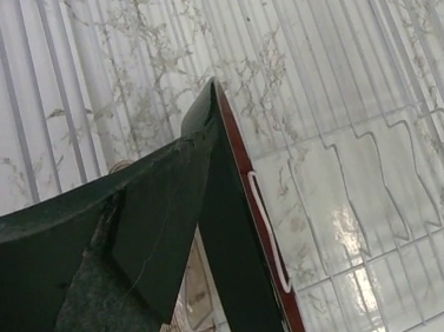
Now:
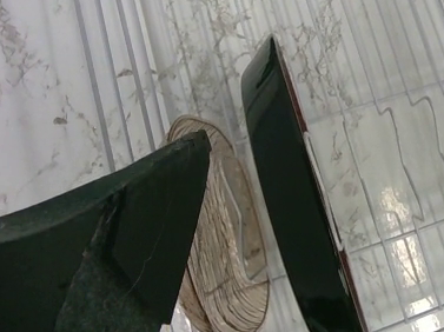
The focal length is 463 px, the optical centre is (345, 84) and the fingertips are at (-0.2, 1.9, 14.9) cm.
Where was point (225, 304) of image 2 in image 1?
out of view
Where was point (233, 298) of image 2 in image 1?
out of view
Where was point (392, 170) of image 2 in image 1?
[339, 203]
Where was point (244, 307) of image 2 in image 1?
out of view
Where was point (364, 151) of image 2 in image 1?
[311, 185]
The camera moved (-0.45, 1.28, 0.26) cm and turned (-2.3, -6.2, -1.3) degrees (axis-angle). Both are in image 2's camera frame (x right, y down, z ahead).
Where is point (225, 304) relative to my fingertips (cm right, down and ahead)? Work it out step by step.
Same point in image 1: out of view, so can't triangulate
Estimated depth ≈ 24.4 cm
Right of the camera = (x - centre x) × depth / focal length = (225 - 345) × 24.4 / 463 = -6.3 cm
Down from the camera = (y - centre y) × depth / focal length = (304 - 84) × 24.4 / 463 = 11.6 cm
From the fingertips = (right, down, depth) - fingertips = (-6.3, 11.6, 24.4) - (-0.2, 1.9, 14.9) = (-6.1, 9.7, 9.5) cm
Is that point where the fingertips would close? no
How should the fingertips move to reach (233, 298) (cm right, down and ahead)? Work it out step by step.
Same point in image 1: out of view, so can't triangulate
Estimated depth ≈ 25.4 cm
Right of the camera ≈ -6.2 cm
Down from the camera ≈ 11.9 cm
From the fingertips = (right, down, depth) - fingertips = (-6.2, 11.9, 25.4) - (-0.2, 1.9, 14.9) = (-6.0, 10.0, 10.5) cm
Is that point where the fingertips would close? no
